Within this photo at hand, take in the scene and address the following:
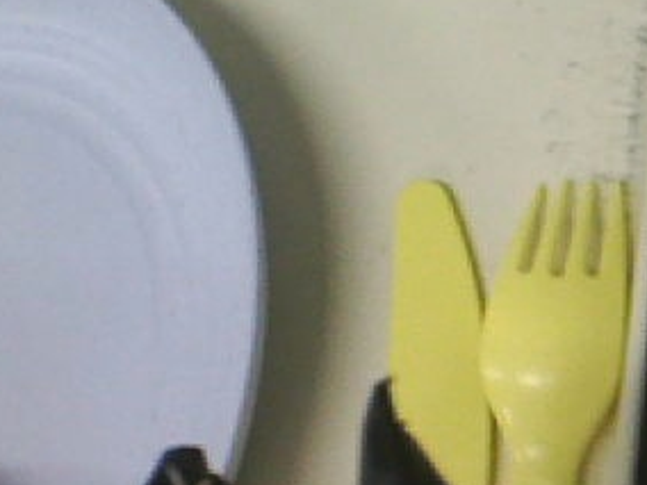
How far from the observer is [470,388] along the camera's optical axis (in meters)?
0.214

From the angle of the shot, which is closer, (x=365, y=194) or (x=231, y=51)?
(x=365, y=194)

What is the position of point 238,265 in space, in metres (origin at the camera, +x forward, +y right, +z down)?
(0.233, -0.018, 0.005)

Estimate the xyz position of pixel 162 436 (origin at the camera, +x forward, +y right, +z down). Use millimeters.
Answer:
(241, -35, 42)

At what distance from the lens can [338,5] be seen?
0.262 meters

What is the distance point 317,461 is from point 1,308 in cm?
9.3

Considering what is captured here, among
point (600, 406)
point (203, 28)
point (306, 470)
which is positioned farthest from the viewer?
point (203, 28)

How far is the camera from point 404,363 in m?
0.222

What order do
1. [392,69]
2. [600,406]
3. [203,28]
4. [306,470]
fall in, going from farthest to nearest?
[203,28] → [392,69] → [306,470] → [600,406]

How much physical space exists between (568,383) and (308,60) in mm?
100

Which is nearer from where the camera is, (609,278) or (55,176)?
(609,278)

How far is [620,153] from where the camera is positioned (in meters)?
0.221

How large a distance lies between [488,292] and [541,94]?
0.044m

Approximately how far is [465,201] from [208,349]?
0.063 meters

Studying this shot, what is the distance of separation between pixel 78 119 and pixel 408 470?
197 mm

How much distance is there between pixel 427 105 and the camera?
9.57 inches

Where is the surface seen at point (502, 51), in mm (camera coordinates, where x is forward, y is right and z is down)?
(241, 38, -41)

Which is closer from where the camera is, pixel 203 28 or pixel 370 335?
pixel 370 335

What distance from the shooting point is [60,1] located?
0.915ft

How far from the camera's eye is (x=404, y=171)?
0.787ft

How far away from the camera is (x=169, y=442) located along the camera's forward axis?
0.784 feet

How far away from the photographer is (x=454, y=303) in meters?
0.221

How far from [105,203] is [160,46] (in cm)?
4.1
